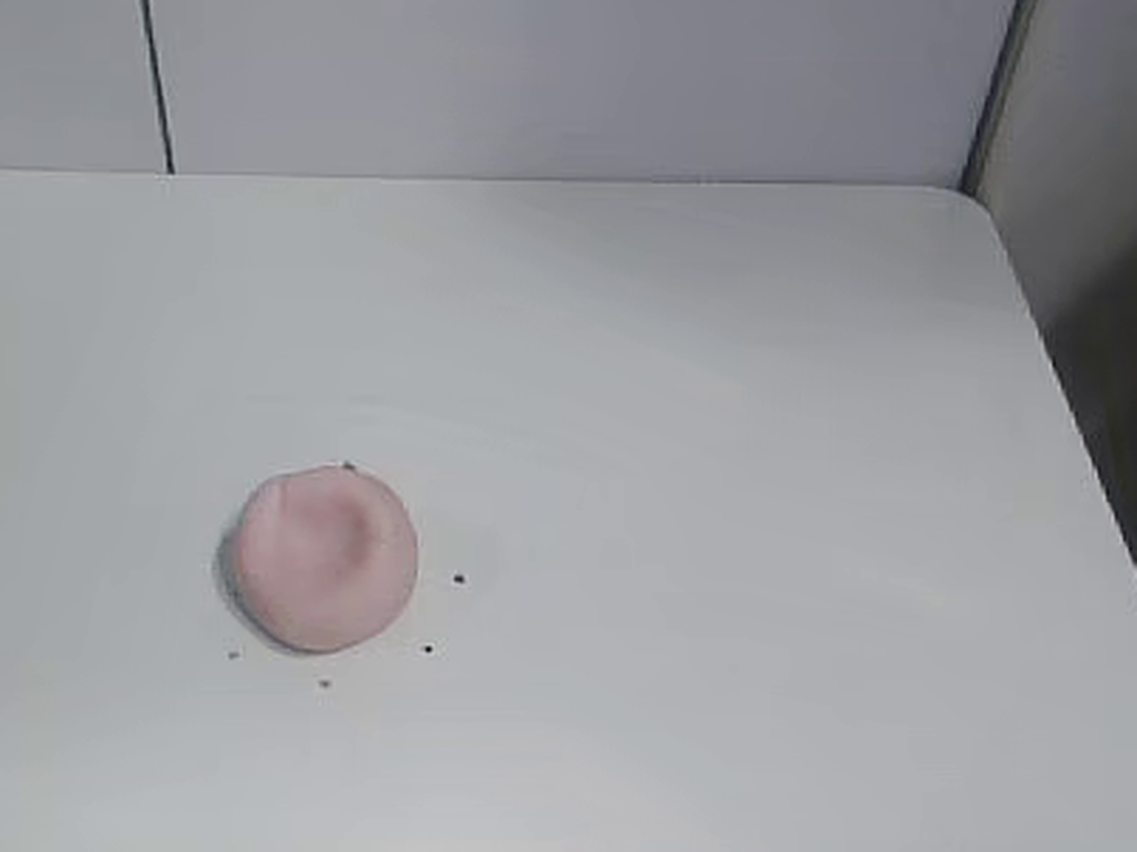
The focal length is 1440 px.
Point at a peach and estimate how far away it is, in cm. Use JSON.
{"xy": [317, 557], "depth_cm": 50.0}
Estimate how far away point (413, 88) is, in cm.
68.9
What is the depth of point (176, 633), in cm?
49.0
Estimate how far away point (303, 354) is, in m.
0.612
